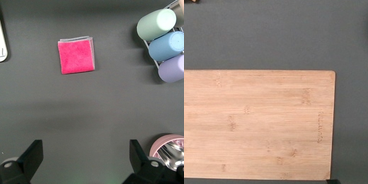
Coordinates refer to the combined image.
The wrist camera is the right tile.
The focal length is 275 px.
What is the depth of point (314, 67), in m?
0.570
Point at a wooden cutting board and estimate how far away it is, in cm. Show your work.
Location: (254, 123)
Opposite edges: (255, 70), (255, 179)
Apparent size = 179 − 70 = 109 px
Real size ≈ 24.0 cm
Depth = focal length × real size / apparent size = 275 × 24.0 / 109 = 60.6 cm
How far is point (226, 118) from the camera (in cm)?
58.3
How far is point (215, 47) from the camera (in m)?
0.569
